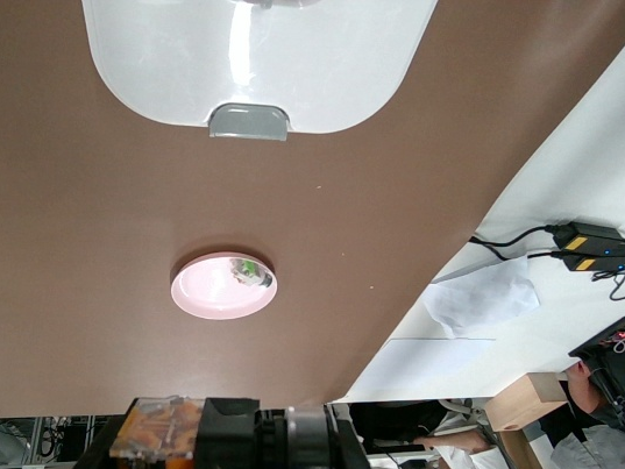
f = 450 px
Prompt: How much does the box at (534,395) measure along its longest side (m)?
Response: About 0.24 m.

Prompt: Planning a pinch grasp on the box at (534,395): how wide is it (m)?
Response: About 0.13 m.

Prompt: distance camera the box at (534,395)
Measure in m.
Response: About 1.31 m.

